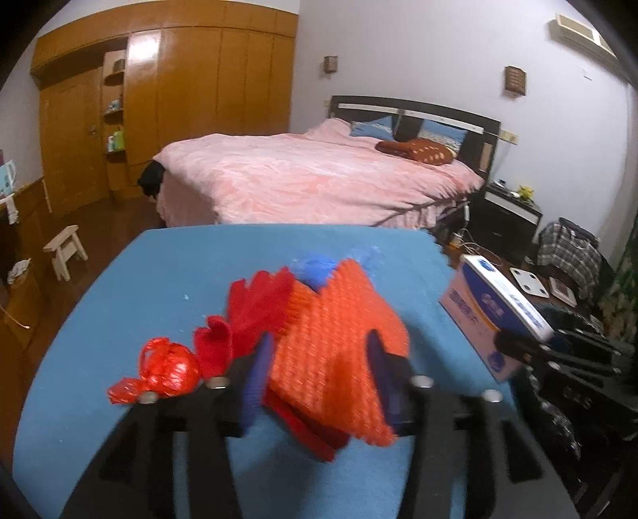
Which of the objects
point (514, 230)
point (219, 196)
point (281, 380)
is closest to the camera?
point (281, 380)

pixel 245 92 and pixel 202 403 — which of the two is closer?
pixel 202 403

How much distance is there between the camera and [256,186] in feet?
1.869

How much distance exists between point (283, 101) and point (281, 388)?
12.170 feet

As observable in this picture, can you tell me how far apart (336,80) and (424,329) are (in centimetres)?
312.1

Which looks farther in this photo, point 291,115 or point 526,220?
point 291,115

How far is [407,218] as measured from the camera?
3.029 ft

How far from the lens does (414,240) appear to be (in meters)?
0.442

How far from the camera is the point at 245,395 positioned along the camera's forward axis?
0.232 feet

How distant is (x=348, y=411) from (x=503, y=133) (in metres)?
2.303

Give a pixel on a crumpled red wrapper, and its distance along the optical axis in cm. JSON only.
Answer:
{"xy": [168, 371], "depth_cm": 15.5}

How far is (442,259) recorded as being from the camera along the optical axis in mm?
396

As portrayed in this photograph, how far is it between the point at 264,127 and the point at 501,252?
316.3 cm

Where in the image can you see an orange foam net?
[331,339]

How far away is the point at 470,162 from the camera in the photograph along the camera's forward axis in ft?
5.254

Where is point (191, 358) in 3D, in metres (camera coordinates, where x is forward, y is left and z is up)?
(0.176, 0.107, -0.072)

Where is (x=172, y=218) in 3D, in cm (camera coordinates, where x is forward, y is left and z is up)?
(111.4, 78.5, 28.9)

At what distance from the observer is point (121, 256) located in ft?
1.090

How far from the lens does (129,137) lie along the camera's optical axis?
174.9cm

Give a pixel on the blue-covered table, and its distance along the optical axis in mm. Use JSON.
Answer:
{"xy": [132, 311], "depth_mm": 238}
